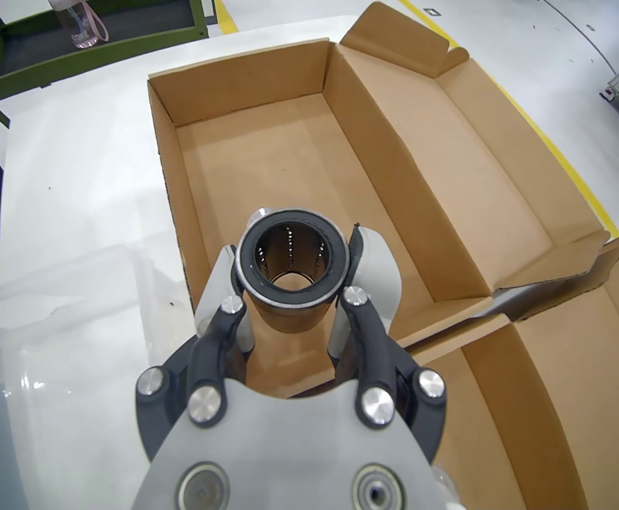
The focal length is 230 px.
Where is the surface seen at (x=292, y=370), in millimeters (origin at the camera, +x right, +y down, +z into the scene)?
(-9, 112, 198)

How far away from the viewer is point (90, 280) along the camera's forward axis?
0.224 metres

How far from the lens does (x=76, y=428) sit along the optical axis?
0.180m

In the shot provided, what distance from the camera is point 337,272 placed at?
4.13 inches

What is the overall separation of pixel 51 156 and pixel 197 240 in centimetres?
25.3

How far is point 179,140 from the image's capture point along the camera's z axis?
0.916ft

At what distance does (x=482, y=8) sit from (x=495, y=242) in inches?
107.99

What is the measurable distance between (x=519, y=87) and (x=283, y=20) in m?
1.539

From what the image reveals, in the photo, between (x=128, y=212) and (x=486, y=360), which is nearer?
(x=486, y=360)

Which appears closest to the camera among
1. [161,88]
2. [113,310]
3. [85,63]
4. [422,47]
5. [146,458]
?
[146,458]

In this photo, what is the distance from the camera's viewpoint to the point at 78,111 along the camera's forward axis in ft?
0.977

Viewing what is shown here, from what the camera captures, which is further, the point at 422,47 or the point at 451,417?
the point at 422,47

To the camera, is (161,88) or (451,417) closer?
(451,417)

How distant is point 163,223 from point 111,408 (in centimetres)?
17.8

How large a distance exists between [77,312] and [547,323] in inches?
16.45

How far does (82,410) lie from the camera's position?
185 mm

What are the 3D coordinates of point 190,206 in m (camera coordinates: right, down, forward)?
(-0.114, -0.036, 0.234)

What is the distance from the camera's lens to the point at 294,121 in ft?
0.968

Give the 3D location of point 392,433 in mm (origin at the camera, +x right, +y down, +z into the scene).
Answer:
(21, 45, 51)

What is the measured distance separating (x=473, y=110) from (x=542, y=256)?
0.230 meters

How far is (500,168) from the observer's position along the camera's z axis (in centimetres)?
29.5

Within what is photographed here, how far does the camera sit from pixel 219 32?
1.333m

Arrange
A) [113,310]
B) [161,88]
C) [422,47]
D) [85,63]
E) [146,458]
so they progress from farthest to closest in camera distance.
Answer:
1. [85,63]
2. [422,47]
3. [161,88]
4. [113,310]
5. [146,458]
